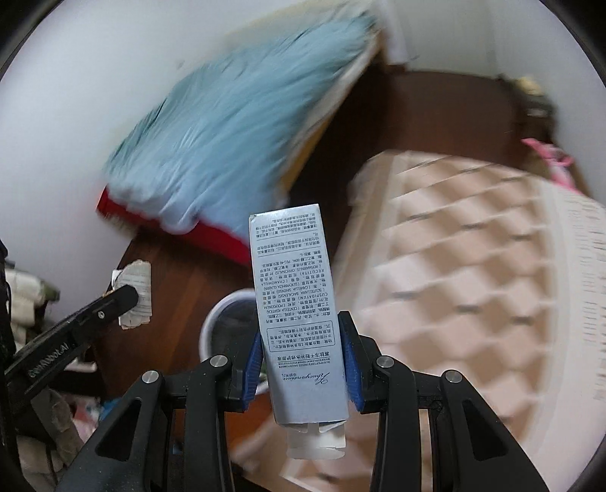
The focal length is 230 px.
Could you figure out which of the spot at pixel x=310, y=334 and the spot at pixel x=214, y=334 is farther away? spot at pixel x=214, y=334
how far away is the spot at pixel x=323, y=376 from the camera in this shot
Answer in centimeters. 9.1
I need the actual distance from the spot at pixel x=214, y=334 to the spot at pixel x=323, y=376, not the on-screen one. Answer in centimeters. 54.8
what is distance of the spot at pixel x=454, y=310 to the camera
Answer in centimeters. 22.5
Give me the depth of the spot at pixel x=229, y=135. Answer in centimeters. 42.9
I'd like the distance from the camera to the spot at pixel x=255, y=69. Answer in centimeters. 102.7
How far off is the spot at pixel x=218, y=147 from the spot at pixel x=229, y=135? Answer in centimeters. 3.6
